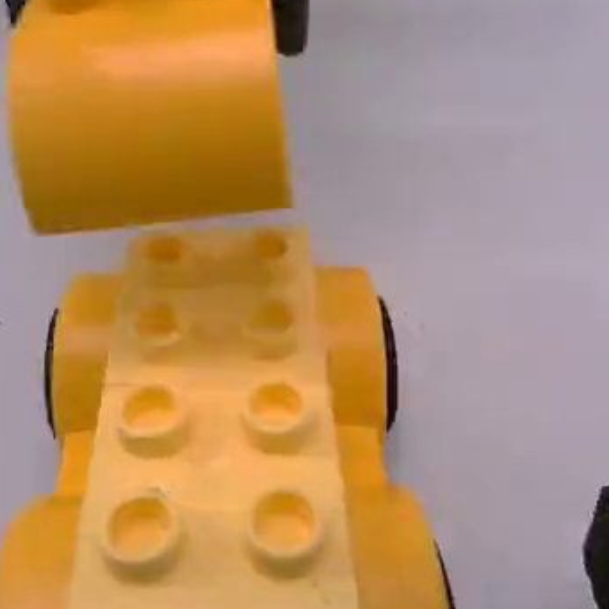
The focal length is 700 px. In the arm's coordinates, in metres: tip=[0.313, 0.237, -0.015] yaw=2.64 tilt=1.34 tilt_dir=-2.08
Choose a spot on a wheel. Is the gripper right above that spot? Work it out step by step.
Wheel: pixel (48, 355)
Going straight down, the gripper lands at: (260, 529)
Error right in the picture ~ -0.037 m
Error up in the picture ~ 0.037 m
Picture right, in the arm's axes = (cos(yaw), sin(yaw)) = (cos(2.64), sin(2.64)) = (-0.877, 0.481)
Picture up, in the arm's axes = (-sin(yaw), cos(yaw)) = (-0.481, -0.877)
Move = error right * picture right + error up * picture up = -0.037 * (-0.877, 0.481) + 0.037 * (-0.481, -0.877) = (0.015, -0.050) m
New position = tip + move = (0.313, 0.237) + (0.015, -0.050) = (0.328, 0.187) m
Length of the move = sqrt(0.015**2 + (-0.050)**2) = 0.052 m
Lined up (within 0.02 m)? 0.052 >= 0.02, so no
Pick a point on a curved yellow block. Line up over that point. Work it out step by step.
Curved yellow block: pixel (143, 91)
Going straight down, the gripper lands at: (260, 529)
Error right in the picture ~ -0.012 m
Error up in the picture ~ 0.021 m
Picture right, in the arm's axes = (cos(yaw), sin(yaw)) = (cos(2.64), sin(2.64)) = (-0.877, 0.481)
Picture up, in the arm's axes = (-sin(yaw), cos(yaw)) = (-0.481, -0.877)
Move = error right * picture right + error up * picture up = -0.012 * (-0.877, 0.481) + 0.021 * (-0.481, -0.877) = (0.000, -0.024) m
New position = tip + move = (0.313, 0.237) + (0.000, -0.024) = (0.313, 0.213) m
Length of the move = sqrt(0.000**2 + (-0.024)**2) = 0.024 m
Already lined up (within 0.02 m)? 0.024 >= 0.02, so no
